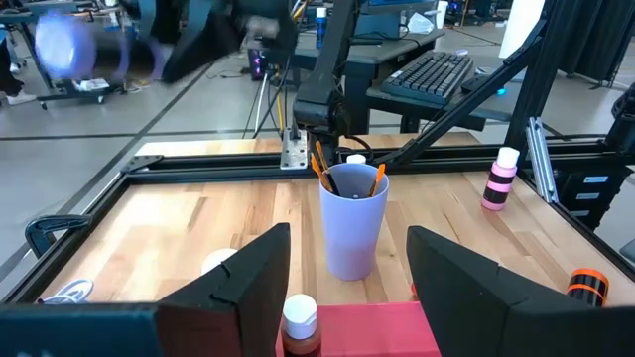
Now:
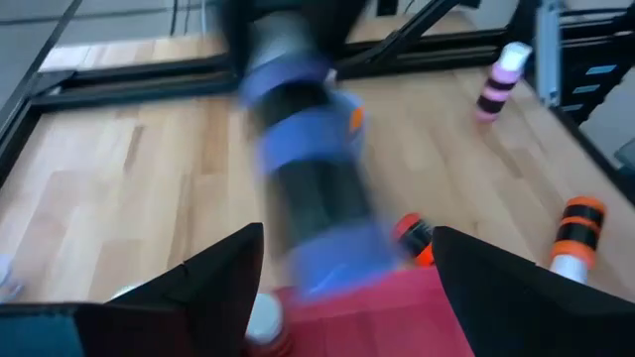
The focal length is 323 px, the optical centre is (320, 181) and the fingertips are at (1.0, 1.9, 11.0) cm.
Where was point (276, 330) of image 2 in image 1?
[309, 326]
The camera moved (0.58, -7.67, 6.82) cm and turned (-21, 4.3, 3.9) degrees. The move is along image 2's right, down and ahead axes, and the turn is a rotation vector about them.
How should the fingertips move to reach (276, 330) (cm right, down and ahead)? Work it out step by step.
Match in image 1: (309, 326)
Lens distortion: small
Without the rotation = (309, 326) rotated by (21, -4.3, -3.9) degrees = (292, 200)
Parallax in y = 200 − 330 = -130 px
Pixels from centre = 200 − 181 = 19 px
Depth = (focal length × move down − pixels from centre × move ahead) ÷ parallax = (323 × (-7.67) − 19 × 6.82) ÷ (-130) = (-2477.41 − 129.58) ÷ (-130) = -2606.99 ÷ (-130) = 20.1 cm
Right of the camera = (x − centre x) × depth ÷ focal length = (276 − 320) × 20.1 ÷ 323 = -2.7 cm
Down from the camera = (y − centre y) × depth ÷ focal length = (330 − 181) × 20.1 ÷ 323 = 9.3 cm
From the fingertips = (right, down, depth) − fingertips = (-2.7, 9.3, 20.1) − (1.0, 1.9, 11.0) = (-3.7, 7.4, 9.1) cm
Would closing now pinch that exact spot? no
